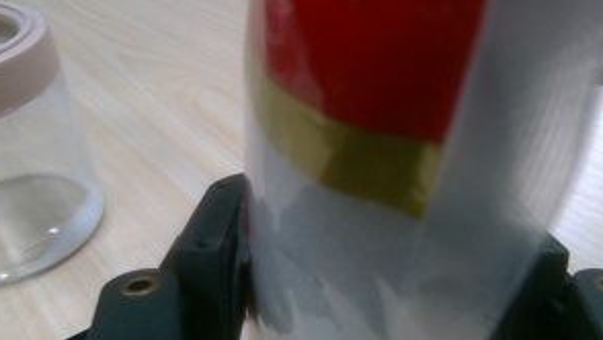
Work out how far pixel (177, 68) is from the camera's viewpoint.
Somewhere near 35.1 cm.
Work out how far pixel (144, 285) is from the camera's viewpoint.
Somewhere near 6.8 cm.
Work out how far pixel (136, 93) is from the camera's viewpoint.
Somewhere near 31.9 cm.
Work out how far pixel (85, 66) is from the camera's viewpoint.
Somewhere near 35.0 cm.
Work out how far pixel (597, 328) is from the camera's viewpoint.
Somewhere near 5.7 cm.
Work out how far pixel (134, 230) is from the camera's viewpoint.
Somewhere near 21.3 cm.
